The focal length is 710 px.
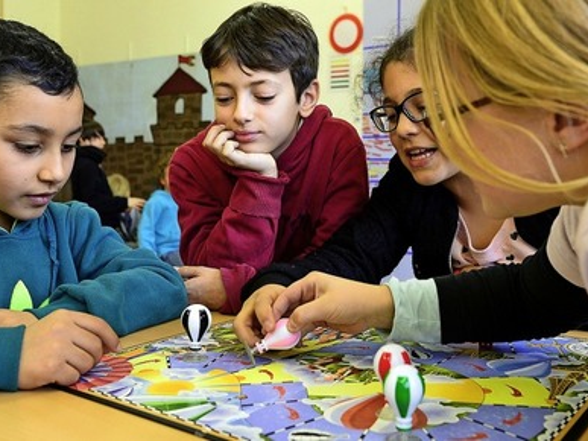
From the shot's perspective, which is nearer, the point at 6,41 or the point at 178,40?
the point at 6,41

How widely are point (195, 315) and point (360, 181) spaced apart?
22.0 inches

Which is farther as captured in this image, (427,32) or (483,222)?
(483,222)

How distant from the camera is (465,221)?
1.14 metres

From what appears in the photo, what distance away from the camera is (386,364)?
1.93ft

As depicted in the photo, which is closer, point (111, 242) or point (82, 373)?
point (82, 373)

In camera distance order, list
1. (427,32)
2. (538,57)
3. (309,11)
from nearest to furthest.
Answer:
(538,57) → (427,32) → (309,11)

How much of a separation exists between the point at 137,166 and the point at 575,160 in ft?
9.72

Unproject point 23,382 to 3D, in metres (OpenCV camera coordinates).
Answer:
(-0.23, 0.14, 0.63)

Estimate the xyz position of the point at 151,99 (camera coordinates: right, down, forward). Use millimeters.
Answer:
(-625, -531, 3164)

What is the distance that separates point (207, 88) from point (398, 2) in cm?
93

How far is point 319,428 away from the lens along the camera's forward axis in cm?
52

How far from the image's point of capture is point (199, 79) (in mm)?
2968

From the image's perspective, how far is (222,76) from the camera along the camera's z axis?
1198 millimetres

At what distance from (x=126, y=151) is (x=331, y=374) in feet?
9.22

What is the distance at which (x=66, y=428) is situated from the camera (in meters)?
0.55

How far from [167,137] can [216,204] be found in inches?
74.4

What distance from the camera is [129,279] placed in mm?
906

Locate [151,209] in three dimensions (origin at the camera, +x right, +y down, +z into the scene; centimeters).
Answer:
(-58, -5, 291)

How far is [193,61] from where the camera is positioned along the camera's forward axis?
2994 mm

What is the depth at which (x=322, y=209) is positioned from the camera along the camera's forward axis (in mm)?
1246

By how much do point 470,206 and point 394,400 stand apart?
69cm

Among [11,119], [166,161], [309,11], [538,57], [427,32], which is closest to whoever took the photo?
[538,57]
